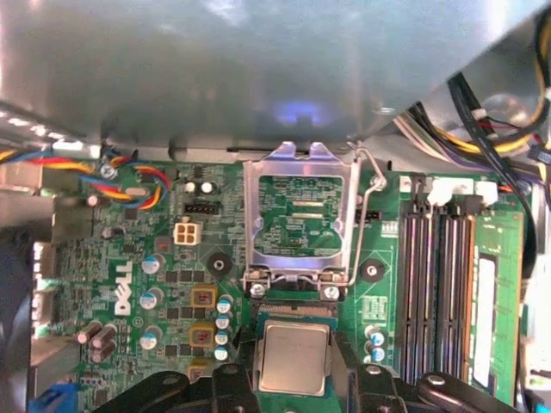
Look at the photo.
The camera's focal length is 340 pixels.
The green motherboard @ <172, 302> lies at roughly 0.167m from the camera.
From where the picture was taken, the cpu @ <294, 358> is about 0.154m away.
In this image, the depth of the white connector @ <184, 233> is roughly 0.156m.
